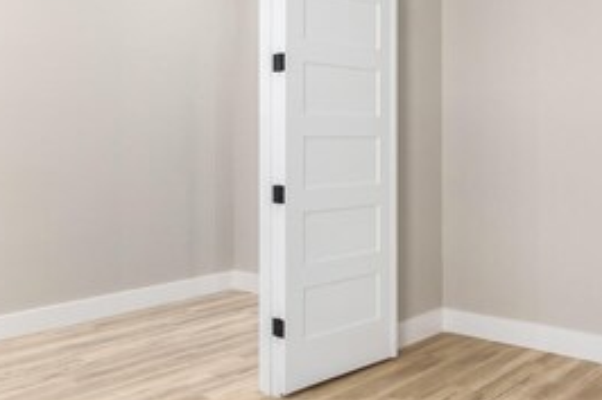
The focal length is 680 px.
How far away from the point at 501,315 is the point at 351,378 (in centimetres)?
106

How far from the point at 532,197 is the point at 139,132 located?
285 cm

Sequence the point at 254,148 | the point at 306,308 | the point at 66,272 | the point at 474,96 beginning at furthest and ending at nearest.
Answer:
the point at 254,148 > the point at 66,272 > the point at 474,96 > the point at 306,308

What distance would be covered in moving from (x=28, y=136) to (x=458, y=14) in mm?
2808

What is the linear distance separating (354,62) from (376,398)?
5.38ft

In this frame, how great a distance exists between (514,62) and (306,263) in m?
1.71

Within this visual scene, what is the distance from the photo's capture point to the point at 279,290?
327 centimetres

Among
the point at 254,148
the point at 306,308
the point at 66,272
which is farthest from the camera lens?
the point at 254,148

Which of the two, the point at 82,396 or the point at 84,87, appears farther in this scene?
the point at 84,87

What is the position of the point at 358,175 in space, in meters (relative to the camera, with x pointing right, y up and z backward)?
(0.31, 0.13, -3.54)

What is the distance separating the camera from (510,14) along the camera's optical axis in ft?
12.5

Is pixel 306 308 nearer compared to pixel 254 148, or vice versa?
pixel 306 308

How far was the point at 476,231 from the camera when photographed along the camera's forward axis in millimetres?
4078

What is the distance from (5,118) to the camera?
4510 mm

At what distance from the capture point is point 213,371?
3.71 metres

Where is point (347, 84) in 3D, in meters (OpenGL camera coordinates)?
(0.25, 0.59, -3.45)

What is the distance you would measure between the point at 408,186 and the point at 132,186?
213 cm

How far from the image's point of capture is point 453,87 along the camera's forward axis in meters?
4.13

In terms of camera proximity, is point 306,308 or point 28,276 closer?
point 306,308

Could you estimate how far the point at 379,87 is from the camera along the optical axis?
3.61 metres

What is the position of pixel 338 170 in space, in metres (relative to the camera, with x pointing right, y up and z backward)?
(0.20, 0.15, -3.44)

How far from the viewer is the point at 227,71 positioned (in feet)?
18.5

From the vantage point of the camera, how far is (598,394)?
311 centimetres
